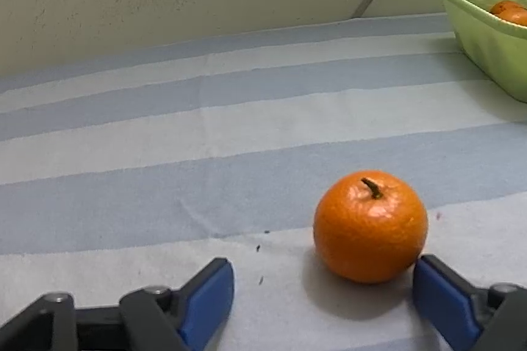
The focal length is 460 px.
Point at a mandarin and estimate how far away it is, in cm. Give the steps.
Position in the image: (369, 226)
Edge pixels: (313, 227), (428, 227)
Size in pixels = 428 - 313 = 115 px
Real size ≈ 4.1 cm
Depth = focal length * real size / size in pixels = 460 * 4.1 / 115 = 16.4 cm
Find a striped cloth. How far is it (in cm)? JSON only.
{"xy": [136, 133], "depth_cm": 26.8}
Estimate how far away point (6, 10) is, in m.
0.373
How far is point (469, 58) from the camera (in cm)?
34.6
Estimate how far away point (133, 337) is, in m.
0.079
